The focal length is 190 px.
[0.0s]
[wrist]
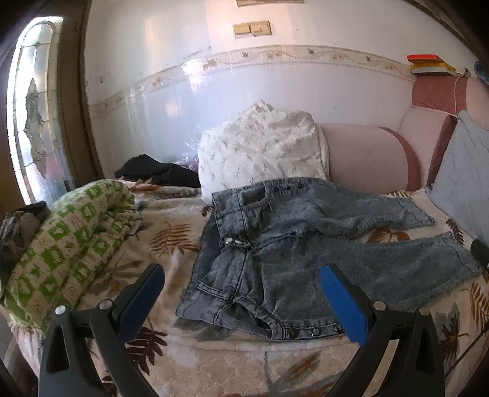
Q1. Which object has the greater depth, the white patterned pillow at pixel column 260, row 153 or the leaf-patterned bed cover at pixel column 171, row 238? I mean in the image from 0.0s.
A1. the white patterned pillow

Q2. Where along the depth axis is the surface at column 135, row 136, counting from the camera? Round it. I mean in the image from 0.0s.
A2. 90 centimetres

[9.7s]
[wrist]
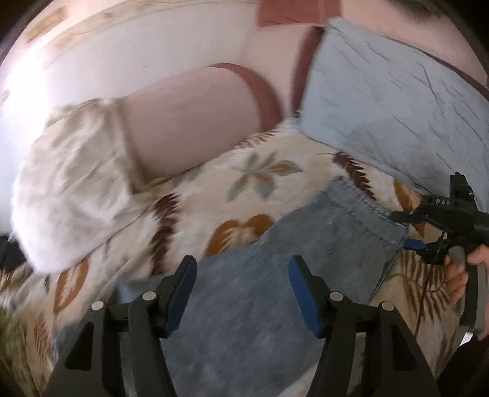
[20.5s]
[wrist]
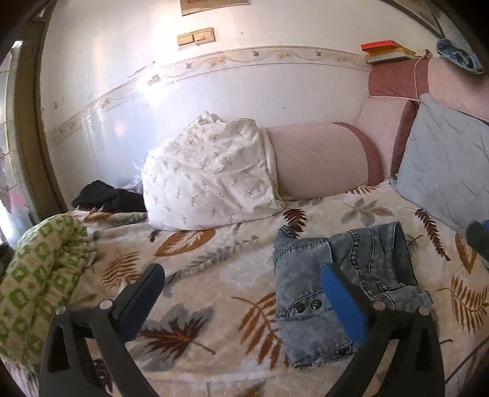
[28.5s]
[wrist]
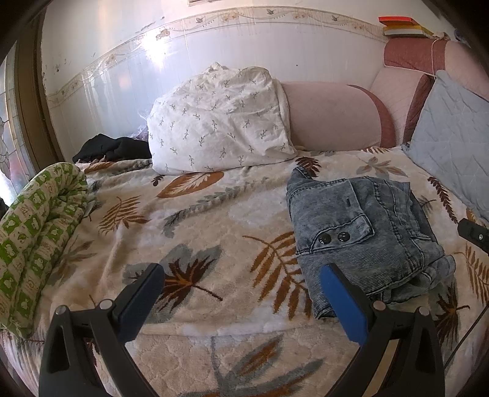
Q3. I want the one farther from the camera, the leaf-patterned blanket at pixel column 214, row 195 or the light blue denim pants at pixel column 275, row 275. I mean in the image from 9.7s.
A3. the leaf-patterned blanket

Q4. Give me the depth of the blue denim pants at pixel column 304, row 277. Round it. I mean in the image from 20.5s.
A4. 23 centimetres

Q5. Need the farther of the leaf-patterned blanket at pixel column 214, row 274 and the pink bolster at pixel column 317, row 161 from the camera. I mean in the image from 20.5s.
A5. the pink bolster

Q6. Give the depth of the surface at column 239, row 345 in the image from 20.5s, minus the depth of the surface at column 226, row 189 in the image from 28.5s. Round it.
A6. -17 centimetres

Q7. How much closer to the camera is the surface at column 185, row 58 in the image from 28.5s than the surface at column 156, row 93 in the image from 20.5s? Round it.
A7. 9 centimetres

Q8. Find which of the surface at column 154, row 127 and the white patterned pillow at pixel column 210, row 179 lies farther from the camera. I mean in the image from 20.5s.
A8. the surface at column 154, row 127

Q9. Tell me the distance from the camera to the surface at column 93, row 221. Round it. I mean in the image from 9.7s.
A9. 27 centimetres

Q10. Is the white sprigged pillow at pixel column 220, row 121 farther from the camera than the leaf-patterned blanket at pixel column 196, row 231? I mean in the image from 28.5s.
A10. yes

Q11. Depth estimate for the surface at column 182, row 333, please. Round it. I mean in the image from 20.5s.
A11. 23 centimetres

